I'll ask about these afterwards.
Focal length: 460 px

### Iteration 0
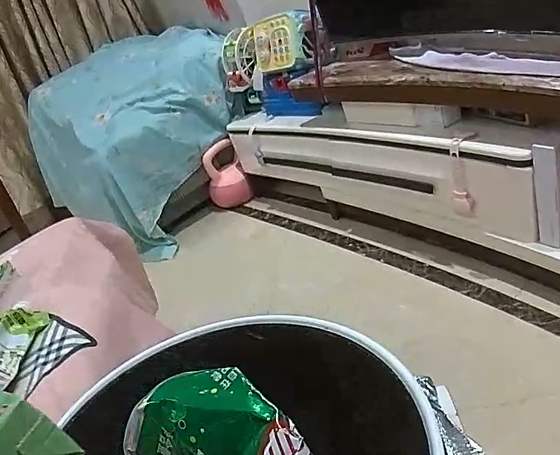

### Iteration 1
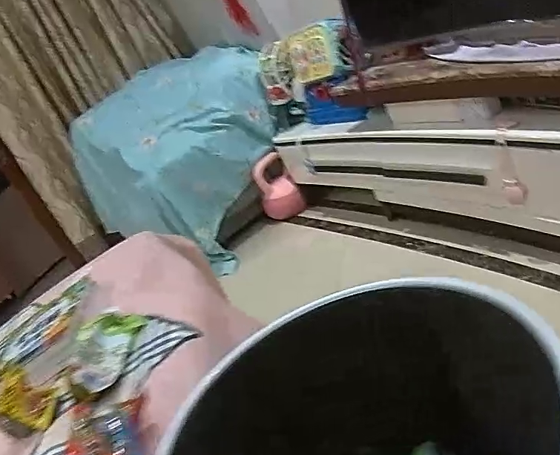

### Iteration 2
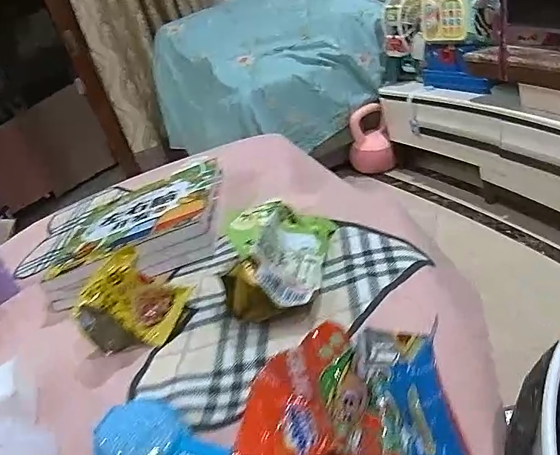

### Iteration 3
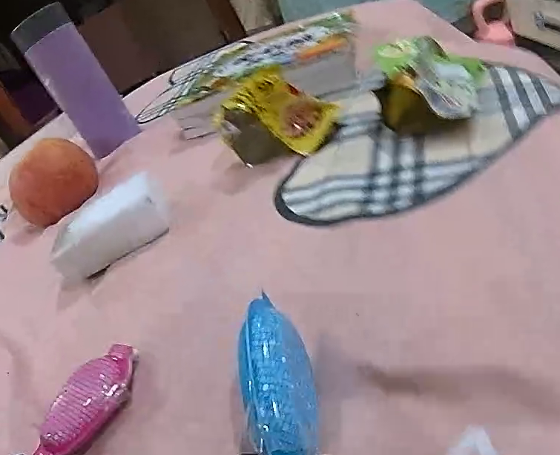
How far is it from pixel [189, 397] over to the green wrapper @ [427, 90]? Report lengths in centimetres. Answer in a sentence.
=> That's roughly 19.5 cm.
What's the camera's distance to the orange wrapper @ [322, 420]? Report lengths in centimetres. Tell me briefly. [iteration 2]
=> Estimated at 15.4 cm.
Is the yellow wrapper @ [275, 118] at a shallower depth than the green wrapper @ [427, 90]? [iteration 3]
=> no
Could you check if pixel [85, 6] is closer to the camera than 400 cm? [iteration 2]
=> yes
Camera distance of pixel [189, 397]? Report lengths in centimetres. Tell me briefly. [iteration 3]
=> Approximately 16.7 cm.
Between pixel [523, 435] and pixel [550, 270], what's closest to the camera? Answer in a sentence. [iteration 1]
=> Pixel [523, 435] sits closer.
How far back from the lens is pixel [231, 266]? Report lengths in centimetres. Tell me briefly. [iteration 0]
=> Close to 142.0 cm.
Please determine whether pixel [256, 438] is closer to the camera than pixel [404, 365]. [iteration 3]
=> yes
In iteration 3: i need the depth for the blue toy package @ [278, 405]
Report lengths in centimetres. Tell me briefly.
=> Around 11.9 cm.
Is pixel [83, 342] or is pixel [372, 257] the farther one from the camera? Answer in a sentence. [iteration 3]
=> My answer is pixel [83, 342].
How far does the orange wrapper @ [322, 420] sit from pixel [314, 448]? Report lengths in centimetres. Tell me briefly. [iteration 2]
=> Approximately 1.1 cm.
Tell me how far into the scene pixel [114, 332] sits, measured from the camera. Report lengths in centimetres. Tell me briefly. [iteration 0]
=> 37.0 cm or so.
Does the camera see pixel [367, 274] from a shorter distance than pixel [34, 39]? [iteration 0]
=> yes
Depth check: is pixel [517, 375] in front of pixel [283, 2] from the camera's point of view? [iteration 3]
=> yes
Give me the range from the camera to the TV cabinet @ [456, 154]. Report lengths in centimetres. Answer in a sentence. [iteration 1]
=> The TV cabinet @ [456, 154] sits about 103.2 cm away.
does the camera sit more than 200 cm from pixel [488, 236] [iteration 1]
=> no
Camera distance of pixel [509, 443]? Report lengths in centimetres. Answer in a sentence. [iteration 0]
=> I'd say 60.6 cm.
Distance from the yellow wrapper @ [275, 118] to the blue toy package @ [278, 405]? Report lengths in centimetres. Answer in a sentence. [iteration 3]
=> The distance is about 20.0 cm.
